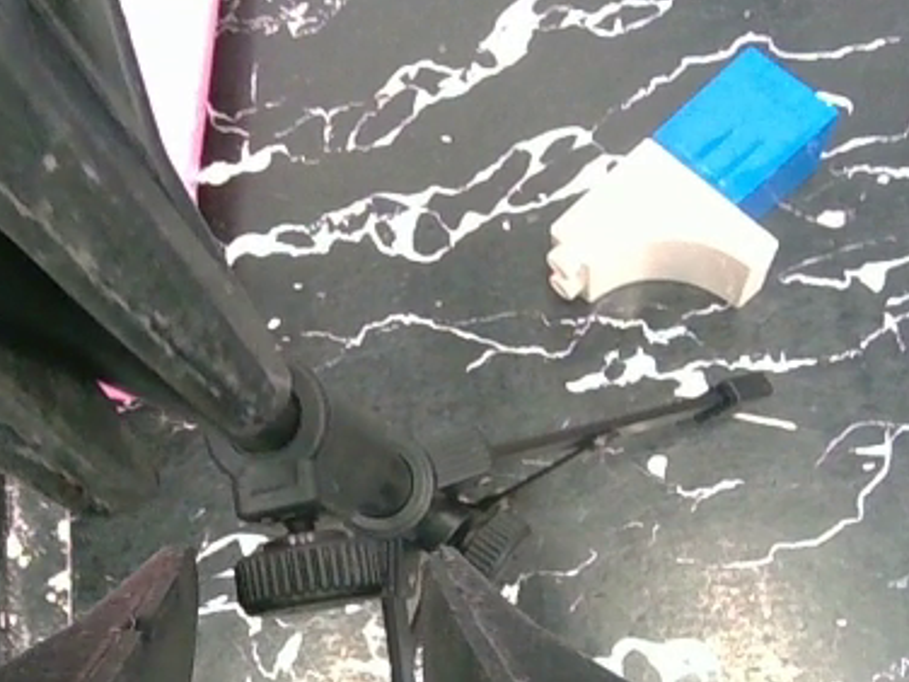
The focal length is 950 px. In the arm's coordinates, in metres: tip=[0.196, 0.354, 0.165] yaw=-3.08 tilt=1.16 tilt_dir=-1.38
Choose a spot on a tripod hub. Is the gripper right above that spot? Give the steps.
Tripod hub: at (327, 492)
Where the gripper would land: (306, 571)
Gap right in the picture ≈ 0.008 m
Gap up in the picture ≈ 0.007 m
Picture right, in the arm's axes = (cos(yaw), sin(yaw)) = (cos(-3.08), sin(-3.08)) = (-0.998, -0.062)
Picture up, in the arm's axes = (-sin(yaw), cos(yaw)) = (0.062, -0.998)
Move = gap right × picture right + gap up × picture up = 0.008 × (-0.998, -0.062) + 0.007 × (0.062, -0.998) = (-0.008, -0.007) m
Goal = tip + move = (0.196, 0.354) + (-0.008, -0.007) = (0.188, 0.347) m
Length of the move = √((-0.008)² + (-0.007)²) = 0.011 m
Lined up (within 0.02 m)? 0.011 < 0.02, so yes
